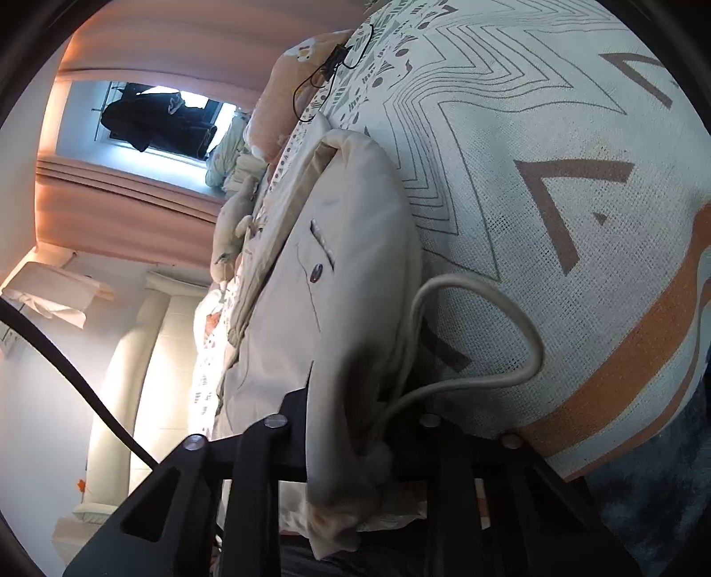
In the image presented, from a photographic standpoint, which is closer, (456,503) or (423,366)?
(456,503)

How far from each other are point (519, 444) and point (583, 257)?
6.2 centimetres

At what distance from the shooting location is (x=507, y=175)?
0.097 metres

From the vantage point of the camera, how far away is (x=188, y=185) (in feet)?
5.131

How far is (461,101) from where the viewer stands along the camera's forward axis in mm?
122

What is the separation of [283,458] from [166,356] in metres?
1.841

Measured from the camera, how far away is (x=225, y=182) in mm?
1584

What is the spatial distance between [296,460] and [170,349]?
187.5 centimetres

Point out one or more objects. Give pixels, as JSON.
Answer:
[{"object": "drawstring", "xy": [510, 320]}]

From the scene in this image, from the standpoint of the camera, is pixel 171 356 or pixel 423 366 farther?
pixel 171 356

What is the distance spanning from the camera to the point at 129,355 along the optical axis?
1.333m

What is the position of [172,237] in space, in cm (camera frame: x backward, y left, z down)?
(-160.4, 119.7, -43.7)

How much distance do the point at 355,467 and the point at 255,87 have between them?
1976 millimetres

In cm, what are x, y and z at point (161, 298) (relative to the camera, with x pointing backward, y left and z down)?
(-174.3, 138.5, -3.4)

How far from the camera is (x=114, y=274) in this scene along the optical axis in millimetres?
1597

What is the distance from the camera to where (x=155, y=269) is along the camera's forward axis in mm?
1734

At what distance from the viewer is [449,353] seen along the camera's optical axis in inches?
4.13

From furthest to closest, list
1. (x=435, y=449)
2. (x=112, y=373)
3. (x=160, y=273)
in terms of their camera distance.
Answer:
(x=160, y=273) > (x=112, y=373) > (x=435, y=449)
